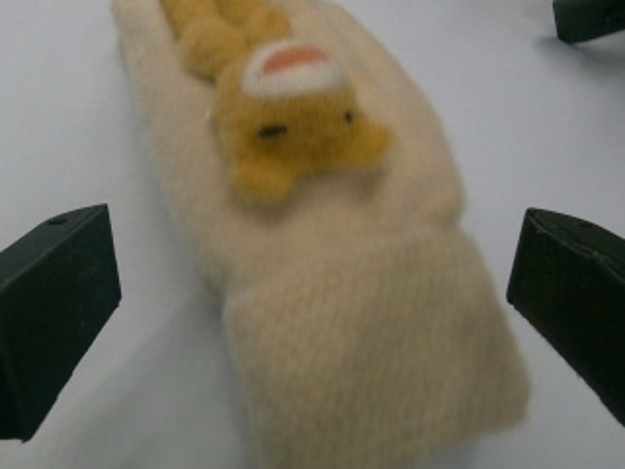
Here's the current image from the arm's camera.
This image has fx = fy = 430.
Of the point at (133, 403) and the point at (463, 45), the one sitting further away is the point at (463, 45).
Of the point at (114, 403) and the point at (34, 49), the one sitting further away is the point at (34, 49).
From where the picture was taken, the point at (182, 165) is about 5.1 in away.
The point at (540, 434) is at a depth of 5.6 in.
